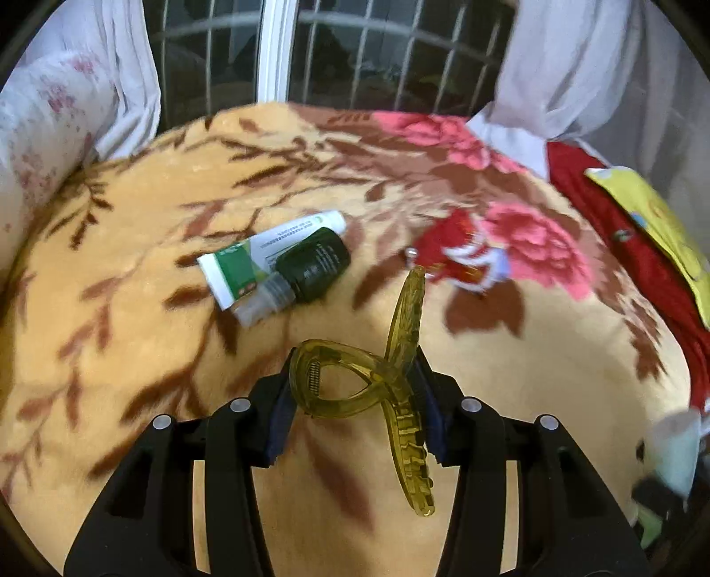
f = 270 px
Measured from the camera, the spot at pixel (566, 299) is 0.241 m away.
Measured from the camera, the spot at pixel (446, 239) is 0.188 m away.
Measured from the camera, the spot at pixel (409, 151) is 0.380 m away.
